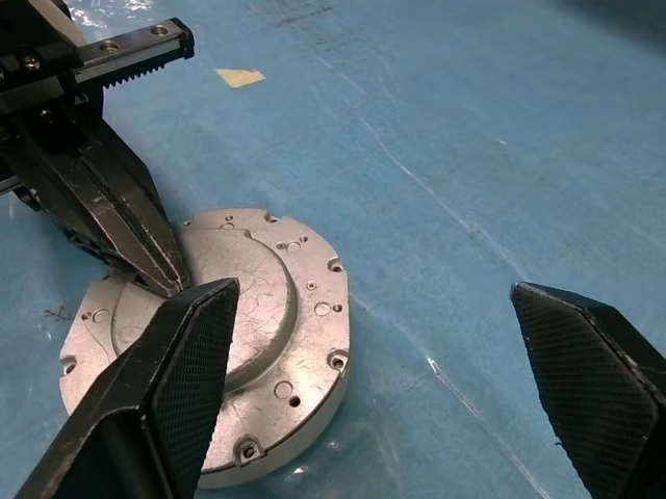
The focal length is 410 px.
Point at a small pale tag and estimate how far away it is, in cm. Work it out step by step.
Position in the image: (240, 76)
Edges: (222, 78), (265, 78)
Size in pixels = 265 - 222 = 43 px
Physical size: about 3.2 cm
Distance = focal length * physical size / size in pixels = 410 * 3.2 / 43 = 30.5 cm
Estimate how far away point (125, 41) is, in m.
0.137
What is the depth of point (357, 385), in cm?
16.5
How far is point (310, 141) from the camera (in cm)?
25.9
